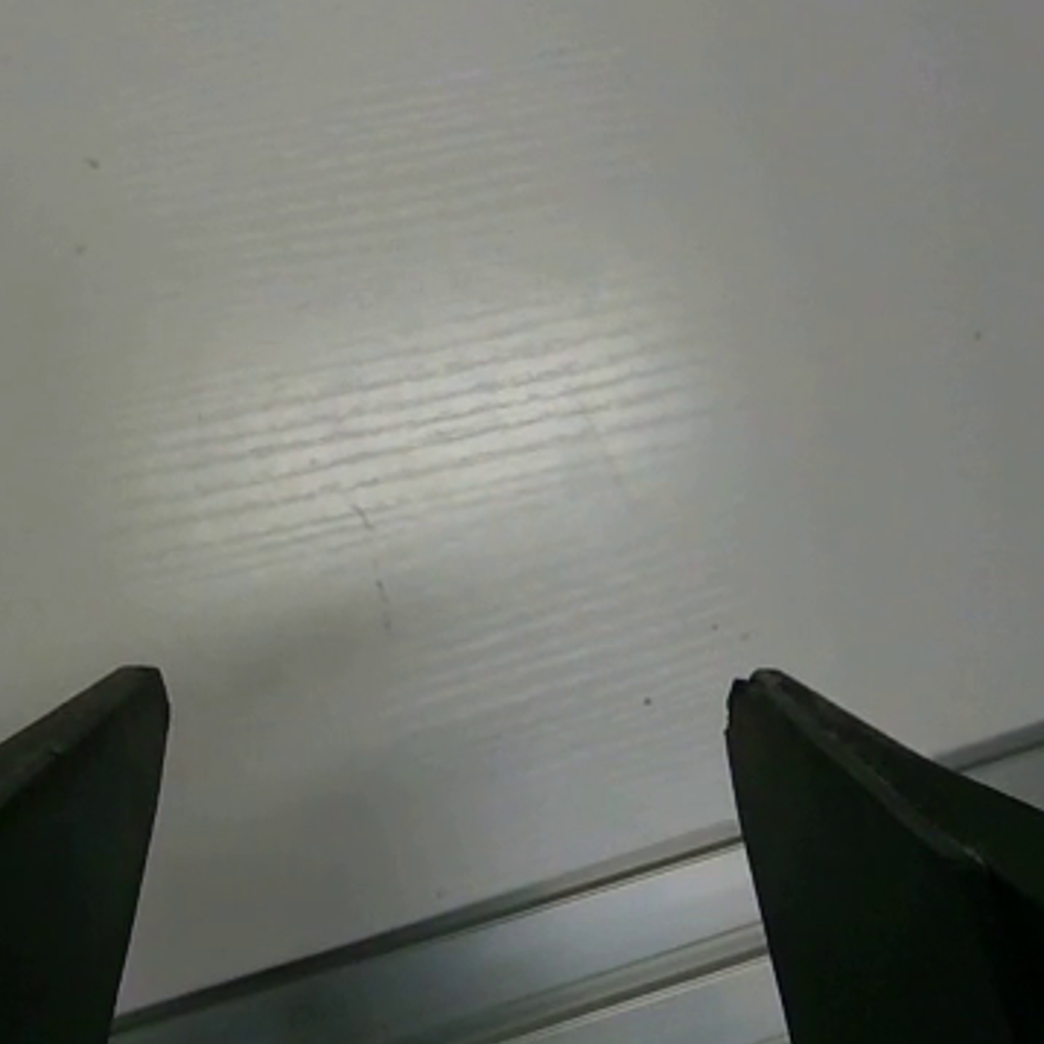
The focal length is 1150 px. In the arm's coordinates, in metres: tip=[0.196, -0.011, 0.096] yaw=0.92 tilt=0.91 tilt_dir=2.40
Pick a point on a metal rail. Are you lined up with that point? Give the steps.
Metal rail: pixel (532, 972)
Going straight down, the gripper lands at: (393, 638)
Offset right in the image: about 0.032 m
Offset up in the image: about -0.080 m
Image right, in the arm's axes = (cos(yaw), sin(yaw)) = (cos(0.92), sin(0.92)) = (0.606, 0.796)
Image up, in the arm's axes = (-sin(yaw), cos(yaw)) = (-0.796, 0.606)
Move = offset right * image right + offset up * image up = 0.032 * (0.606, 0.796) + (-0.080) * (-0.796, 0.606) = (0.083, -0.023) m
New position = tip + move = (0.196, -0.011) + (0.083, -0.023) = (0.279, -0.034) m
Length of the move = sqrt(0.083^2 + (-0.023)^2) = 0.086 m
Lined up (within 0.02 m)? 0.086 >= 0.02, so no
